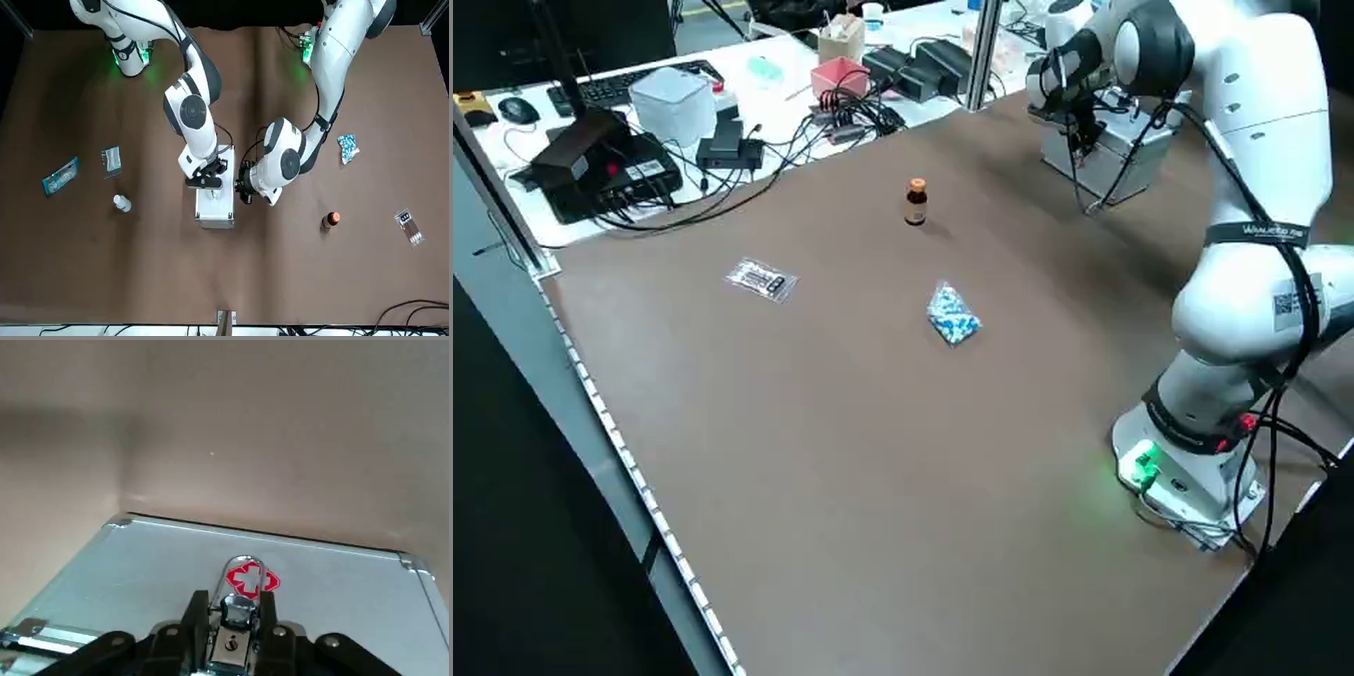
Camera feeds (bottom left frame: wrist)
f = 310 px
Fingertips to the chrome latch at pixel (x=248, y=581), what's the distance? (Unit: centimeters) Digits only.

3

